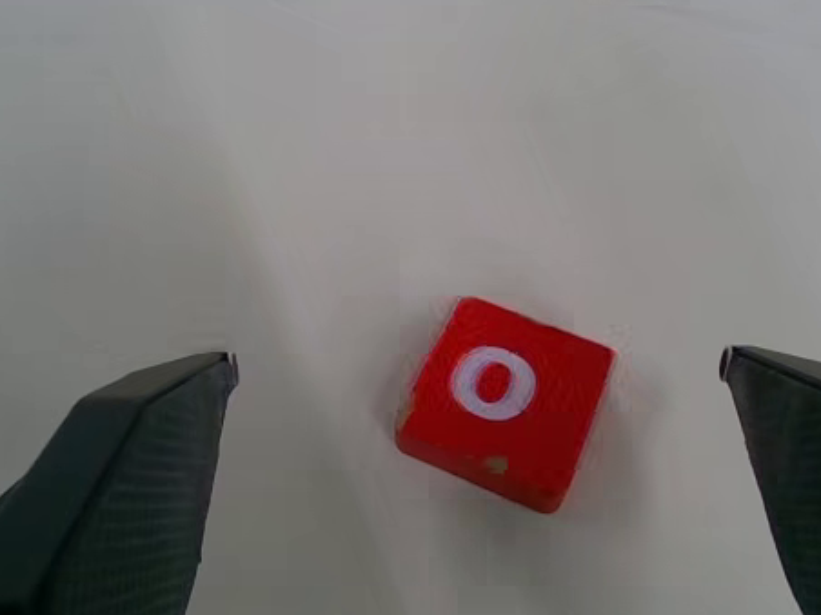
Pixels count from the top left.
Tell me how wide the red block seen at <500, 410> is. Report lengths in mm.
29 mm

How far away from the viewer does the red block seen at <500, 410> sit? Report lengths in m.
0.116 m

